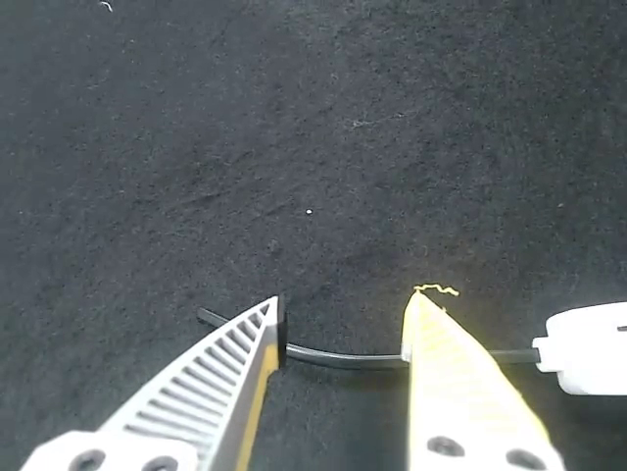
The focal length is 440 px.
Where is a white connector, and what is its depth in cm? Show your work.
Location: (584, 345)
Endpoints: (579, 308), (579, 394)
Size in the image = 394 - 308 = 86 px
True size ≈ 2.9 cm
Depth = focal length · true size / size in the image = 440 · 2.9 / 86 = 14.8 cm
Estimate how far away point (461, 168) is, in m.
0.196
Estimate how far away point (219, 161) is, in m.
0.210
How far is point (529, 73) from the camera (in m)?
0.209
